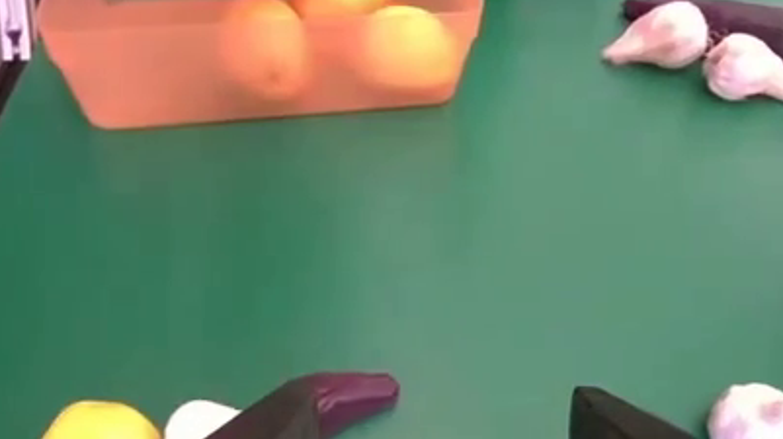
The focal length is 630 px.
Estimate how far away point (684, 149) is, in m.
0.400
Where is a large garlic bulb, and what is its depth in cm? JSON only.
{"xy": [664, 39], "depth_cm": 43.4}
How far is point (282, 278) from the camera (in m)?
0.322
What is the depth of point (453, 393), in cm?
28.5
